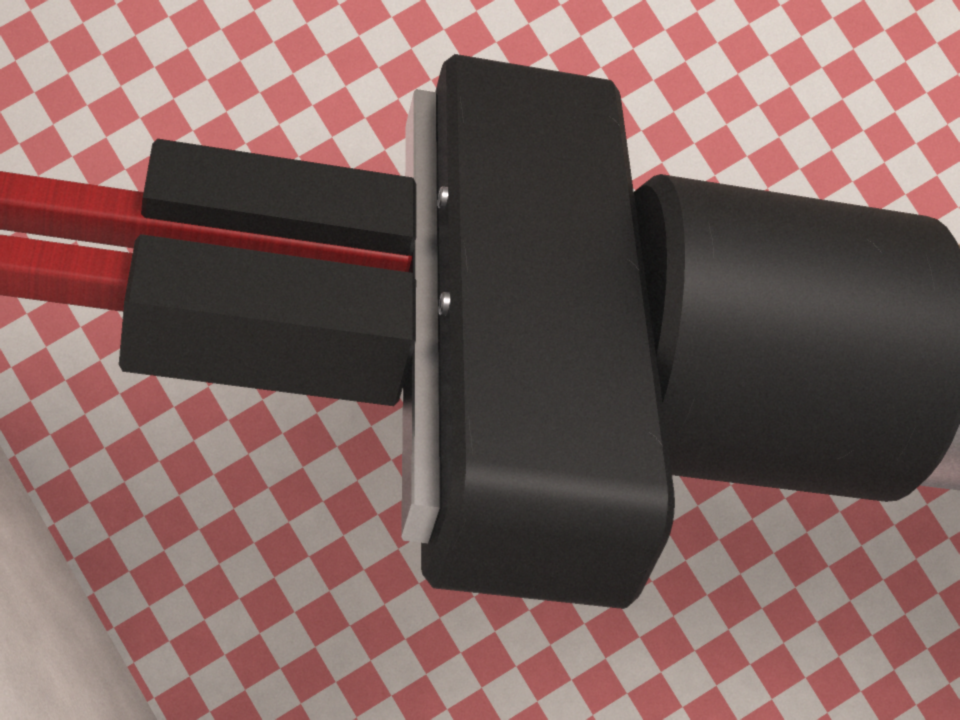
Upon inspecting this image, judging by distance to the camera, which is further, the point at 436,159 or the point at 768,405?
the point at 436,159

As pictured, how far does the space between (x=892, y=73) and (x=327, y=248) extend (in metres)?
0.230

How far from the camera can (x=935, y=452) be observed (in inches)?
14.11

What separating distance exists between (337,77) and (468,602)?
0.167 meters

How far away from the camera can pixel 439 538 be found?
0.317 m

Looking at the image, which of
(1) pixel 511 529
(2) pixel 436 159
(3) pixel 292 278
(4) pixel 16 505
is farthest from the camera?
(4) pixel 16 505

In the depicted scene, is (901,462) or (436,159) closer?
(901,462)

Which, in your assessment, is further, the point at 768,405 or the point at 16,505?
the point at 16,505

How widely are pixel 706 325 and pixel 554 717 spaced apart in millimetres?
179

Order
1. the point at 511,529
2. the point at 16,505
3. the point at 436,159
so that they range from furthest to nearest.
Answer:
the point at 16,505 > the point at 436,159 > the point at 511,529

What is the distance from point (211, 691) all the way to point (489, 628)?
0.084 m

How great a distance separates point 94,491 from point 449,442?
0.200 m

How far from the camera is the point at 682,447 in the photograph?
35.5 centimetres

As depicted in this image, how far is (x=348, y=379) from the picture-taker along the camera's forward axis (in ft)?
1.140

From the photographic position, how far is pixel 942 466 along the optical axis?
0.370 m

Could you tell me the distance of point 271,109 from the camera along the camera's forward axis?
19.84 inches

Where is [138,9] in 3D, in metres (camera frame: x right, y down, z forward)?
(-0.107, -0.109, 0.508)

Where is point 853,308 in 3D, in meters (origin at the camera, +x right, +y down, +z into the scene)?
(0.080, -0.011, 0.348)

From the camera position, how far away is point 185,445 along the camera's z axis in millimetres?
488

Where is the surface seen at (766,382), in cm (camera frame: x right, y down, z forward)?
(6.1, 0.5, 34.6)

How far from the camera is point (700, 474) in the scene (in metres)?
0.367

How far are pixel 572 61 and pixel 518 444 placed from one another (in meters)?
0.223

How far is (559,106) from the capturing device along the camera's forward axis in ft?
1.289
